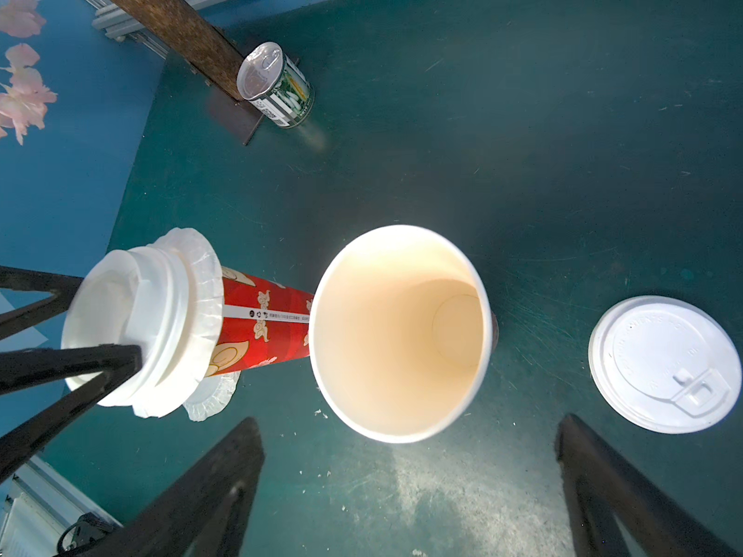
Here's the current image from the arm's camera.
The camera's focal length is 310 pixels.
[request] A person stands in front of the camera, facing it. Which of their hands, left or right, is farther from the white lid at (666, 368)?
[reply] Right
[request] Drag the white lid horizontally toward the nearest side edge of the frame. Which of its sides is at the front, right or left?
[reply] Right
